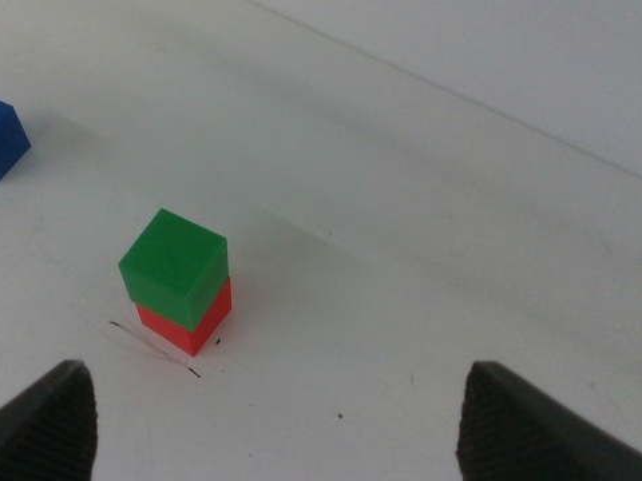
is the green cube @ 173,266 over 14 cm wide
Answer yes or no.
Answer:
no
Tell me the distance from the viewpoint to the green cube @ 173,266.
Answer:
Around 37.9 cm.
